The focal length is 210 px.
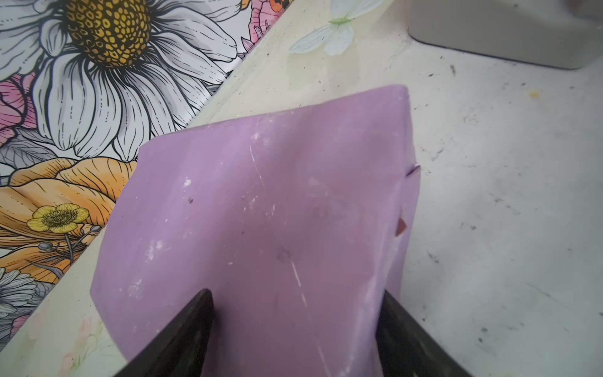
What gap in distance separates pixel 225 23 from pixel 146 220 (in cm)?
30.4

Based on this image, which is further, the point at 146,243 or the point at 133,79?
the point at 133,79

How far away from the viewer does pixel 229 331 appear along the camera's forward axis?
3.41 inches

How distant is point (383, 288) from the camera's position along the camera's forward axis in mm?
71

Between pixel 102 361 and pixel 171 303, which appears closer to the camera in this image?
pixel 171 303

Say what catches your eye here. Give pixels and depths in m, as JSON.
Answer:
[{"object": "gift box", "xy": [261, 201], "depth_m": 0.109}, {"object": "dispenser", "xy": [506, 29], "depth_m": 0.135}]

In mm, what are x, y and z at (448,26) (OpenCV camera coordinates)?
(116, -109, 159)

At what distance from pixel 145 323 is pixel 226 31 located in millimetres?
359

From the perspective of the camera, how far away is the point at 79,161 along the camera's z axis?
307mm

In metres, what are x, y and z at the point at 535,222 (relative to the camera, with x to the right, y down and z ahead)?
(0.127, 0.020, 0.111)

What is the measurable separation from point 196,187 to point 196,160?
0.021 m

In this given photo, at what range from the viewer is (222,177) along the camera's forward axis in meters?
0.128

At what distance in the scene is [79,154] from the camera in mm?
303

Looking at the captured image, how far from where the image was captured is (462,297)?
114 millimetres

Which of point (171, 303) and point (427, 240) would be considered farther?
point (427, 240)

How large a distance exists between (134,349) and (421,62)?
264mm

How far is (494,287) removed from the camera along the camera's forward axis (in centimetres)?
10.9

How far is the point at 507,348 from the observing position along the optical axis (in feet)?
0.328
